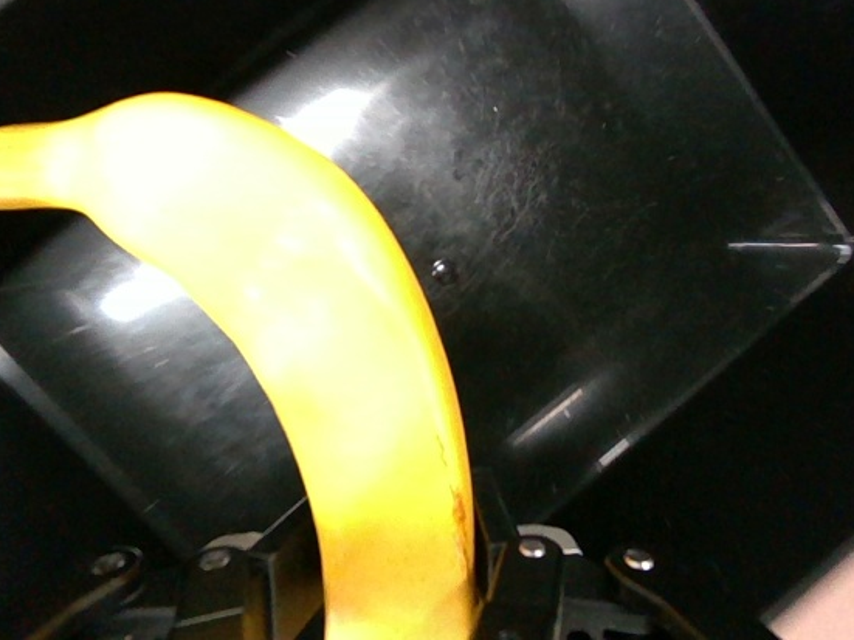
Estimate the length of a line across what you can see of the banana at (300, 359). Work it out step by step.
Physical size ~ 10.9 cm
Edge pixels: (98, 110), (474, 575)
Apparent size = sqrt((474 - 98)**2 + (575 - 110)**2) = 598 px
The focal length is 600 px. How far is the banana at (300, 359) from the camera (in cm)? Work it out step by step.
Depth = focal length * physical size / apparent size = 600 * 10.9 / 598 = 10.9 cm
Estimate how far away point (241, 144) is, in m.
0.098
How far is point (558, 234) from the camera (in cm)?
24.7
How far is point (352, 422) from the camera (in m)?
0.103
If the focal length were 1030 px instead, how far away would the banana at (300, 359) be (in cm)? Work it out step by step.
Depth = focal length * physical size / apparent size = 1030 * 10.9 / 598 = 18.8 cm
